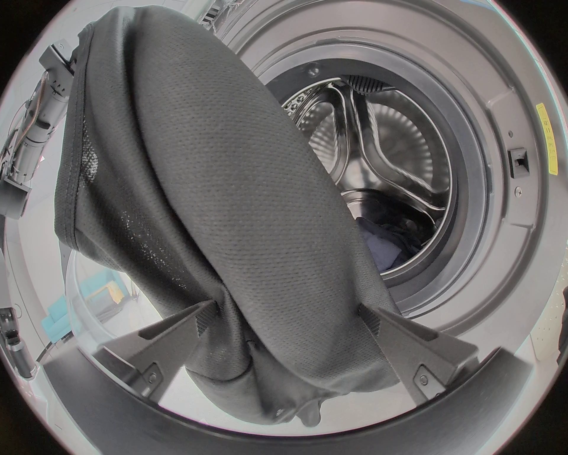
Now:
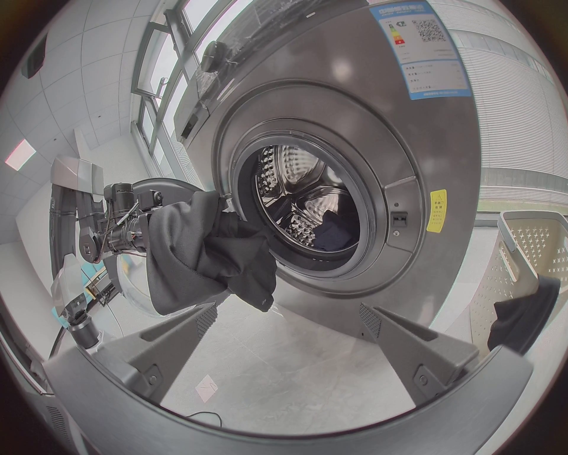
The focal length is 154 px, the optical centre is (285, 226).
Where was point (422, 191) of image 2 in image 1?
moved
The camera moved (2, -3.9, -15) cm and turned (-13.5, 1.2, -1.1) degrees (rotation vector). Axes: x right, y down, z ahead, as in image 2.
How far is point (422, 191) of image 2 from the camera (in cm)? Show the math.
In image 1: it moved, so can't triangulate
Estimated depth ~ 13.1 cm
